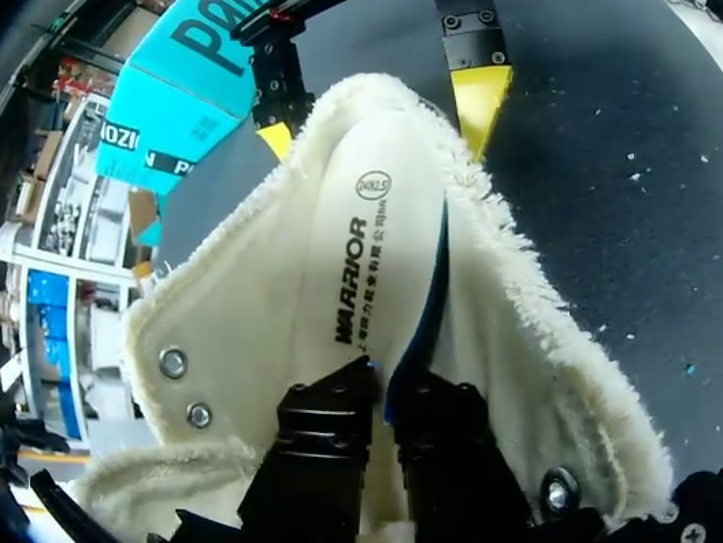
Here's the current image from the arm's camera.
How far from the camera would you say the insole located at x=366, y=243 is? 109 millimeters
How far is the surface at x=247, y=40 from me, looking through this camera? 102 millimeters
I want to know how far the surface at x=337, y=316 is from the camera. 110 millimeters
